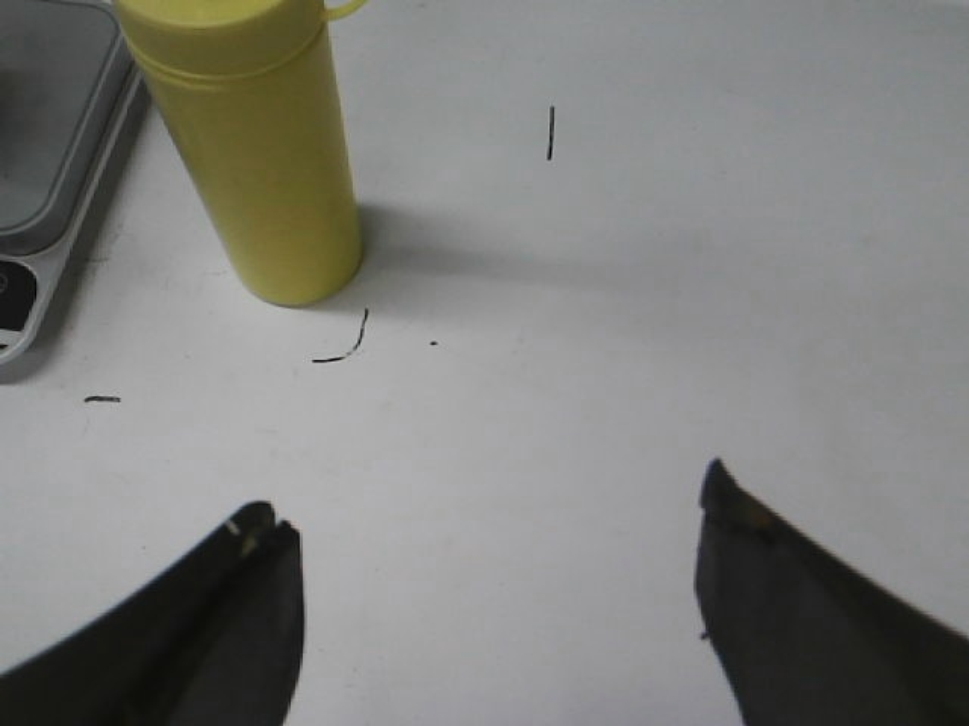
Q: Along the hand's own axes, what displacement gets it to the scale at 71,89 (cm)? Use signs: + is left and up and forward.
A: 20.0, 5.9, 28.0
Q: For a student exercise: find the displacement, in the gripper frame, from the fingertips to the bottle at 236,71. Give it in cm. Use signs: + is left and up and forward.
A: 7.8, 6.9, 14.4
